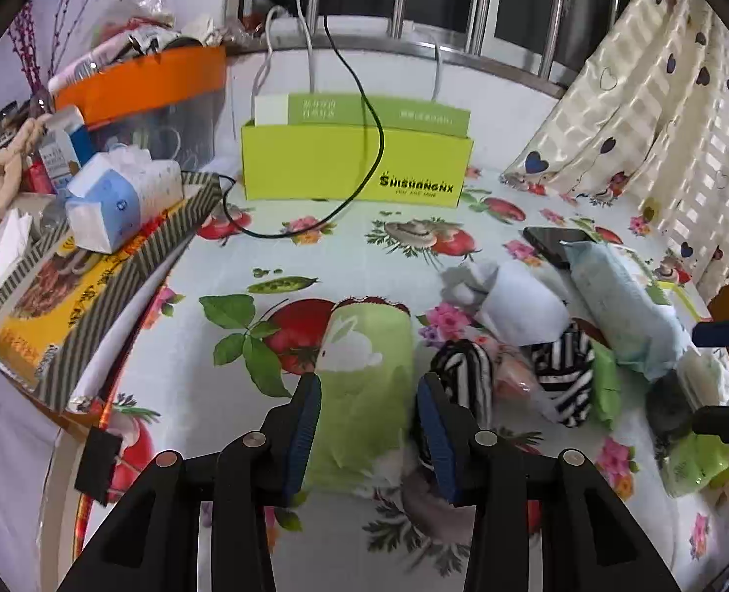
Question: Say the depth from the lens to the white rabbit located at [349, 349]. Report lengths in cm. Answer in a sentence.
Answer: The depth of the white rabbit located at [349, 349] is 16.3 cm.

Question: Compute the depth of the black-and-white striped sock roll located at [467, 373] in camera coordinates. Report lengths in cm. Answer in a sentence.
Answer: Along the camera's viewing axis, the black-and-white striped sock roll located at [467, 373] is 15.1 cm out.

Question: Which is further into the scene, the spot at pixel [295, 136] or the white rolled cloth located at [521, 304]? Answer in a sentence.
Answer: Comparing the white rolled cloth located at [521, 304] and the spot at pixel [295, 136], the more distant object is the spot at pixel [295, 136].

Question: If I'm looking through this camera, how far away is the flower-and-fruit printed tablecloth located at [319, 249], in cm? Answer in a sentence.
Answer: From where the picture was taken, the flower-and-fruit printed tablecloth located at [319, 249] is about 27.7 cm away.

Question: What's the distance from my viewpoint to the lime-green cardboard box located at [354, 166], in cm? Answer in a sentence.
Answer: The range from the camera to the lime-green cardboard box located at [354, 166] is 32.6 cm.

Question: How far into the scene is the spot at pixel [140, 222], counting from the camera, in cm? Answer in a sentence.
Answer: Looking through the camera, the spot at pixel [140, 222] is about 26.0 cm away.

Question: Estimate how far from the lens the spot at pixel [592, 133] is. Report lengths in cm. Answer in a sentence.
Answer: In camera coordinates, the spot at pixel [592, 133] has a depth of 38.5 cm.

